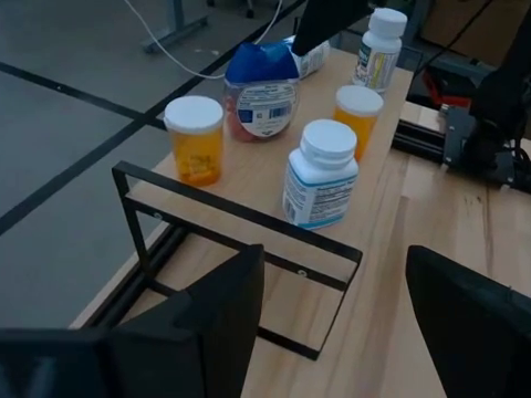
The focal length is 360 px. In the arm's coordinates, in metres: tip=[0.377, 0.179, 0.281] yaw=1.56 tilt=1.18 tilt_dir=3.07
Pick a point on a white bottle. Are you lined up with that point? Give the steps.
White bottle: at (320, 171)
Going straight down, the gripper lands: below the image
Gap right in the image: about 0.007 m
Gap up in the image: about 0.135 m
Image right, in the arm's axes = (cos(yaw), sin(yaw)) = (cos(1.56), sin(1.56)) = (0.011, 1.000)
Image up, in the arm's axes = (-sin(yaw), cos(yaw)) = (-1.000, 0.011)
Move = gap right * image right + gap up * image up = 0.007 * (0.011, 1.000) + 0.135 * (-1.000, 0.011) = (-0.135, 0.008) m
Target = tip + move = (0.377, 0.179) + (-0.135, 0.008) = (0.242, 0.187) m
Distance to move = sqrt((-0.135)^2 + 0.008^2) = 0.135 m
Lined up (within 0.02 m)? 0.135 >= 0.02, so no
